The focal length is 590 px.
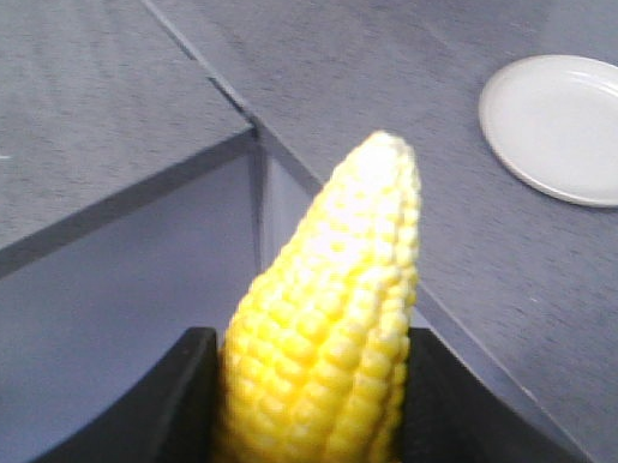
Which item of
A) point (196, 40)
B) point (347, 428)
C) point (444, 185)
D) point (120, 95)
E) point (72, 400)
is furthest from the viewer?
point (72, 400)

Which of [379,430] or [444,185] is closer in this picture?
[379,430]

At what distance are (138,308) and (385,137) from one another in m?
0.665

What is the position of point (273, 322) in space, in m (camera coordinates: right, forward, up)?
(-0.006, 0.102, -0.016)

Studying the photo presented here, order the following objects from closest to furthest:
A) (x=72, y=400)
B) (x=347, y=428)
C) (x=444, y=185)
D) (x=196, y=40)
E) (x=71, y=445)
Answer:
(x=71, y=445), (x=347, y=428), (x=444, y=185), (x=196, y=40), (x=72, y=400)

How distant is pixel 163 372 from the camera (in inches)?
3.75

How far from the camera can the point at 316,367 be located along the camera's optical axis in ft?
0.320

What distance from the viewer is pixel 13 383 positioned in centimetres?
68.8

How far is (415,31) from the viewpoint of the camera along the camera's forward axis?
0.721 metres

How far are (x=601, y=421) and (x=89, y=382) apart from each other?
603mm

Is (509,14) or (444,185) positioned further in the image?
(509,14)

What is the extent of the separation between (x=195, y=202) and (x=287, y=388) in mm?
566

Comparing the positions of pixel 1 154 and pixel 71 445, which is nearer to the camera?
pixel 71 445

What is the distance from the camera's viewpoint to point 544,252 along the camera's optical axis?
54.0 centimetres

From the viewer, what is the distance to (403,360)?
0.106 metres

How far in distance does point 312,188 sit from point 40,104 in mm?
313

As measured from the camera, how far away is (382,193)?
10.6cm

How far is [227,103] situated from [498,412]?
0.597 meters

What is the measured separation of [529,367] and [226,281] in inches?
17.46

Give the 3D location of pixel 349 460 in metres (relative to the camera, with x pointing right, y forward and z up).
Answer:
(0.007, 0.099, -0.038)

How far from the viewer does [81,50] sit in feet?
2.296

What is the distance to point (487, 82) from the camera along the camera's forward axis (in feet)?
2.188

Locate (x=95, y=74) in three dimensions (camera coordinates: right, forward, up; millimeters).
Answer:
(-243, 675, 178)
